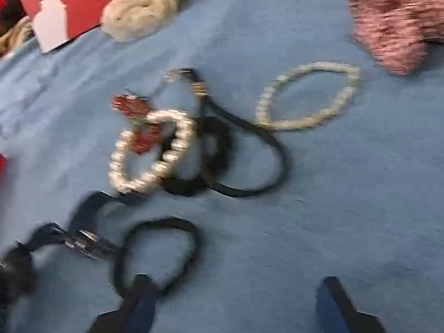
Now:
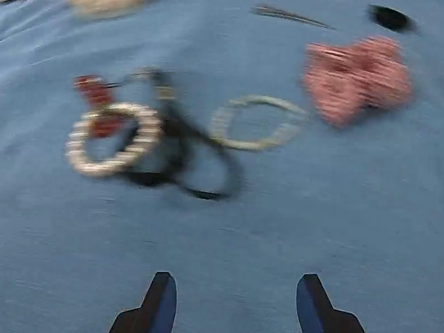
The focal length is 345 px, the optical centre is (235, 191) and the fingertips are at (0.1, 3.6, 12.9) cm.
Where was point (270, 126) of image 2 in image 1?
[323, 94]
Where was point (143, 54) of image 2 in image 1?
[177, 57]
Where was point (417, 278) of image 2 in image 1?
out of view
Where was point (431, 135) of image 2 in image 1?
out of view
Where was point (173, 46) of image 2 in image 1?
[206, 41]
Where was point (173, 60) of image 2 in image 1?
[206, 54]
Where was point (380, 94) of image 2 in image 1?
[443, 22]
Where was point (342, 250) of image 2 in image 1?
[428, 227]
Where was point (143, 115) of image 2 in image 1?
[174, 119]
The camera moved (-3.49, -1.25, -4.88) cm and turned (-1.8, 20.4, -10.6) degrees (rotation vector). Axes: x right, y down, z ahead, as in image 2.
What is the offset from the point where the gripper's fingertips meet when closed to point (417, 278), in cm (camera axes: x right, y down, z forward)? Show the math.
In image 1: out of view, so can't triangulate
Estimated depth ≈ 18.5 cm
Right of the camera ≈ 11.1 cm
Down from the camera ≈ 5.3 cm
From the fingertips = (right, down, depth) - fingertips = (11.1, 5.3, 18.5) - (0.1, 3.6, 12.9) = (11.0, 1.7, 5.6) cm
Between the fingers? no
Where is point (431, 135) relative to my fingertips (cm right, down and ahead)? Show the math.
In image 1: out of view, so can't triangulate
Estimated depth ≈ 24.2 cm
Right of the camera ≈ 15.7 cm
Down from the camera ≈ -4.5 cm
From the fingertips = (right, down, depth) - fingertips = (15.7, -4.5, 24.2) - (0.1, 3.6, 12.9) = (15.6, -8.1, 11.3) cm
Between the fingers? no
